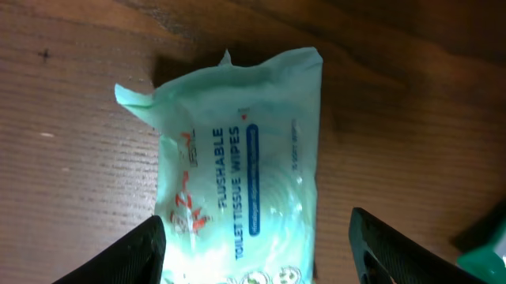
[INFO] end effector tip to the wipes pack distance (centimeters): 4.5
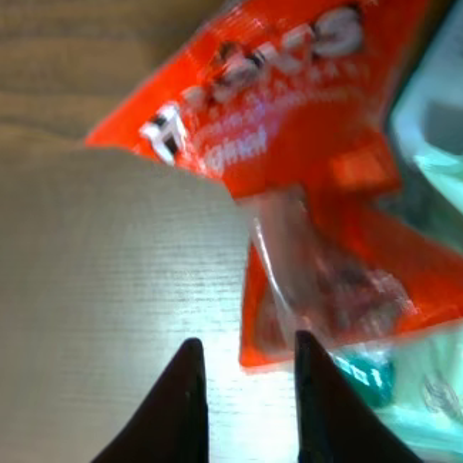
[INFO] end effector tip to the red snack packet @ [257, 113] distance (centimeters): 9.4
